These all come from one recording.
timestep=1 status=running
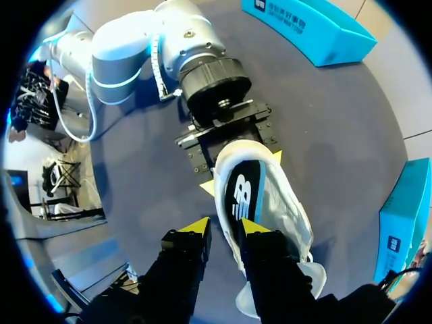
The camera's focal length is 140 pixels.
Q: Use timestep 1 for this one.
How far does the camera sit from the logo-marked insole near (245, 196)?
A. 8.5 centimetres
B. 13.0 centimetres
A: B.
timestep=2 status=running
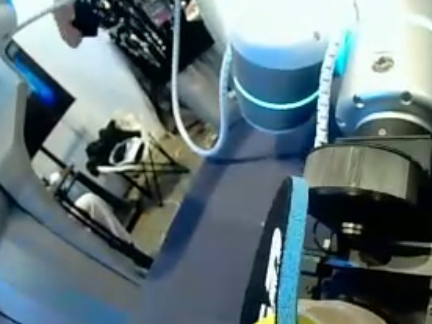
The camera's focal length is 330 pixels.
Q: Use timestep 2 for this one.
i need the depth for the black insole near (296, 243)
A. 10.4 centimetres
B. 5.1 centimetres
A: A.
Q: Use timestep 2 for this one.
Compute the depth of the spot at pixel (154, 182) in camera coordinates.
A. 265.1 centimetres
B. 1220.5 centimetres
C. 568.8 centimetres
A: A.
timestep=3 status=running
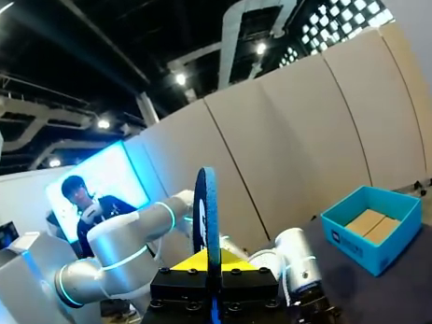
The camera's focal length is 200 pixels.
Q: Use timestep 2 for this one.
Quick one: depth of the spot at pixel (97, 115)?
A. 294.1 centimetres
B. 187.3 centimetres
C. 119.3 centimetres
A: A.
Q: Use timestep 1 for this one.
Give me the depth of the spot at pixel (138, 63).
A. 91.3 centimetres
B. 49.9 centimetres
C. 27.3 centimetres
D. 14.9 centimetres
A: D.
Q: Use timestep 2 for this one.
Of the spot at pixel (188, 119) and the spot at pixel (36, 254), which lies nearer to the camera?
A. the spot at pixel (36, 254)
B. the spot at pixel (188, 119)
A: A.
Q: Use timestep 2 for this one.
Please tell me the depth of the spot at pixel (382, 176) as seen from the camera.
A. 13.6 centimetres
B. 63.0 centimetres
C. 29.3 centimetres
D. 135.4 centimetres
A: A.
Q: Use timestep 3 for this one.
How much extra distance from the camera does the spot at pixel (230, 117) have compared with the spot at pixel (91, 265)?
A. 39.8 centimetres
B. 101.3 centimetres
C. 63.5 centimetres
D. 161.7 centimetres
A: D.
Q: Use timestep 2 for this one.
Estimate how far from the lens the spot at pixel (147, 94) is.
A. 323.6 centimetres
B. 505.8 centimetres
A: A.
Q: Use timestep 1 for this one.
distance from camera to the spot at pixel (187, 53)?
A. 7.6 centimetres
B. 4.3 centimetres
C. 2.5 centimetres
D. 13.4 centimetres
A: D.
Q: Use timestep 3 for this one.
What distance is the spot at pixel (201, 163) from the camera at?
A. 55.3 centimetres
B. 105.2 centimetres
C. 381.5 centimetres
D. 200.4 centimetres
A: D.
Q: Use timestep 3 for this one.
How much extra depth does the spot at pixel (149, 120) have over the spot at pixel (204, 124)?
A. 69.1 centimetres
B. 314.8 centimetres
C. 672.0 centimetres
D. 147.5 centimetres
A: B.
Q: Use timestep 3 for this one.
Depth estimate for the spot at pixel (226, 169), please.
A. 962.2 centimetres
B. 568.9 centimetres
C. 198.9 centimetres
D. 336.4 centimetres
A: C.
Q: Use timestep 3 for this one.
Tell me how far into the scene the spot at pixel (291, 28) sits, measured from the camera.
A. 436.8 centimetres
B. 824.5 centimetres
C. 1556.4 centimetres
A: A.
